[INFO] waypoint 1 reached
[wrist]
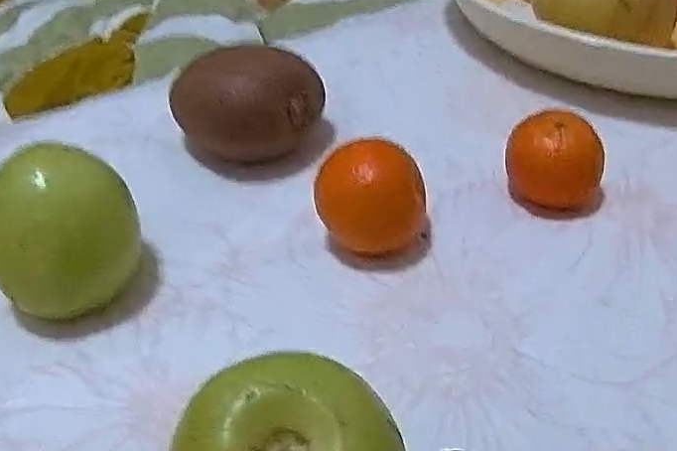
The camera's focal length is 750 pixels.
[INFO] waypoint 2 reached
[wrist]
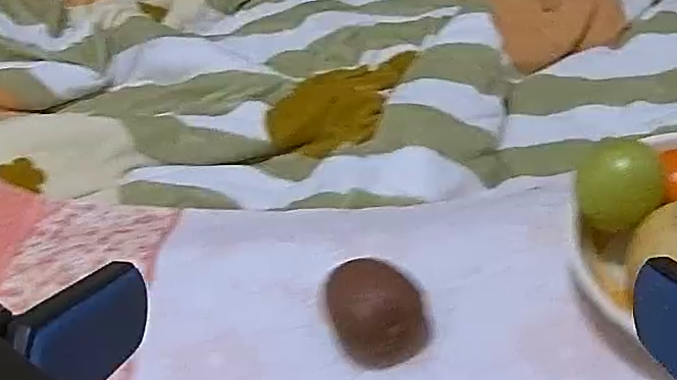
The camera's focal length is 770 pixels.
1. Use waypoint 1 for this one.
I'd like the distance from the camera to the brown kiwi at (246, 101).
0.260m
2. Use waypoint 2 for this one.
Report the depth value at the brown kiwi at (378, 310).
0.389m
